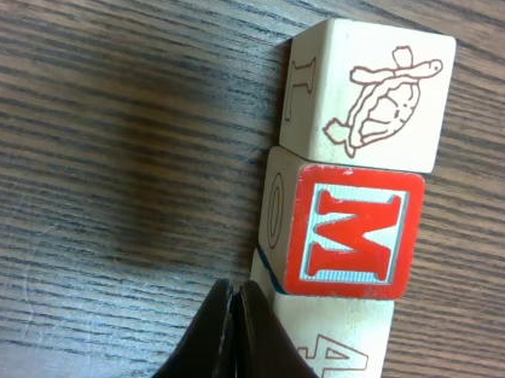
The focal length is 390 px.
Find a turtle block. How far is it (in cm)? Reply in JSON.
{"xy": [371, 70], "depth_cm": 8.2}
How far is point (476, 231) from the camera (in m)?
0.126
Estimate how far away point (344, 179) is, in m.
0.085
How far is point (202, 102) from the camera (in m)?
0.108
